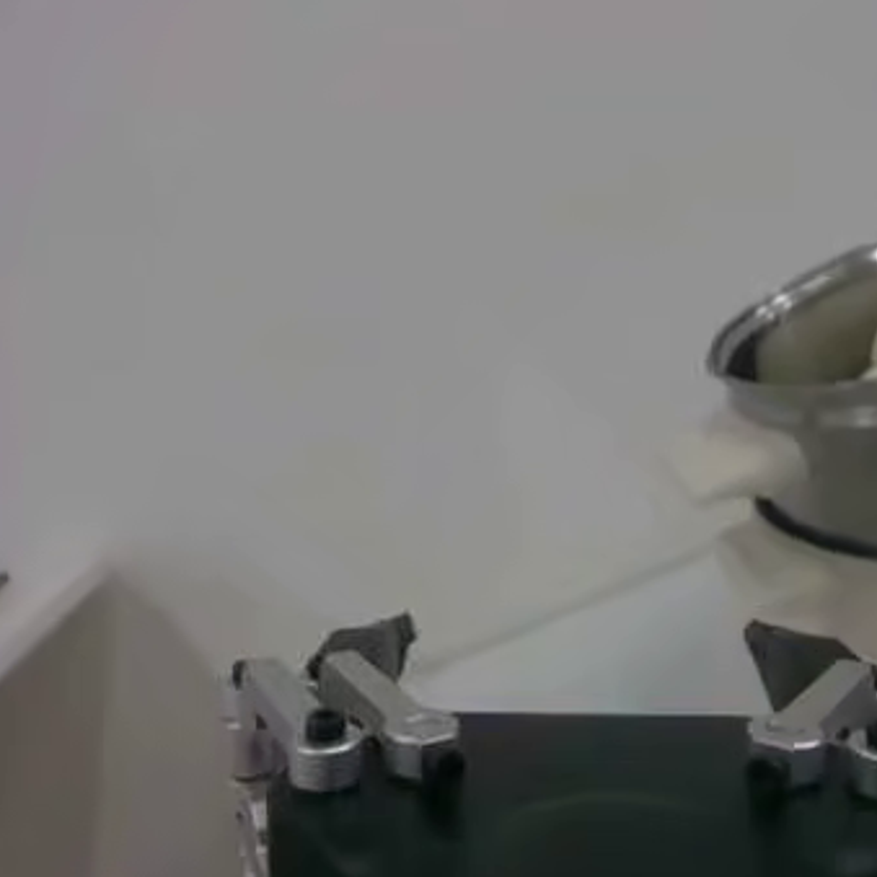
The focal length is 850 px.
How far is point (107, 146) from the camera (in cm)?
59.9
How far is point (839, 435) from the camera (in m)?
0.31
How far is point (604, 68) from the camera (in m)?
0.62
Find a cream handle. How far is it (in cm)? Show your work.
Location: (733, 459)
Edge pixels: (682, 485), (784, 435)
Size in the image = √((784 − 682)² + (485 − 435)²) = 114 px
Real size ≈ 4.7 cm
Distance = focal length × real size ÷ size in the image = 850 × 4.7 ÷ 114 = 35.0 cm
